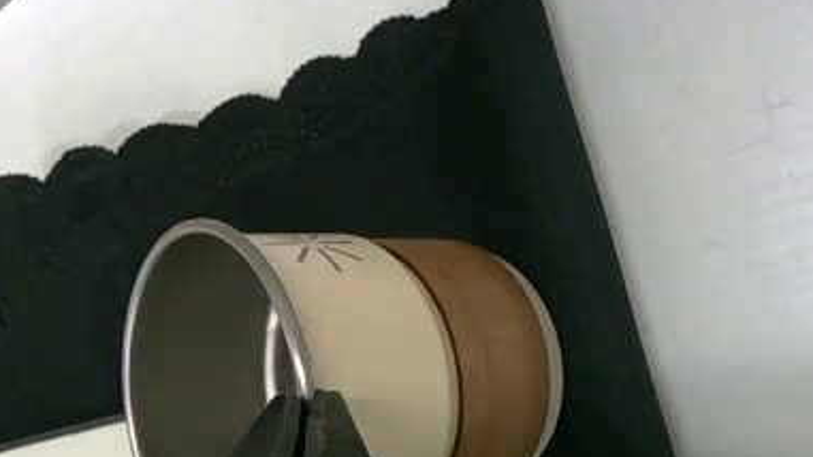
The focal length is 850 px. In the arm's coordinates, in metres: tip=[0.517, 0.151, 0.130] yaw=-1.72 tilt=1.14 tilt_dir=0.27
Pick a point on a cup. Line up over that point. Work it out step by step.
Cup: at (378, 349)
Spot straight below the gripper: (378, 409)
Offset right in the picture ≈ 0.003 m
Offset up in the picture ≈ 0.012 m
Picture right, in the arm's axes = (cos(yaw), sin(yaw)) = (cos(-1.72), sin(-1.72)) = (-0.149, -0.989)
Picture up, in the arm's axes = (-sin(yaw), cos(yaw)) = (0.989, -0.149)
Move = offset right · picture right + offset up · picture up = 0.003 · (-0.149, -0.989) + 0.012 · (0.989, -0.149) = (0.011, -0.005) m
Target = tip + move = (0.517, 0.151) + (0.011, -0.005) = (0.528, 0.146) m
Length of the move = √(0.011² + (-0.005)²) = 0.012 m
Already lined up (within 0.02 m)? 0.012 < 0.02, so yes
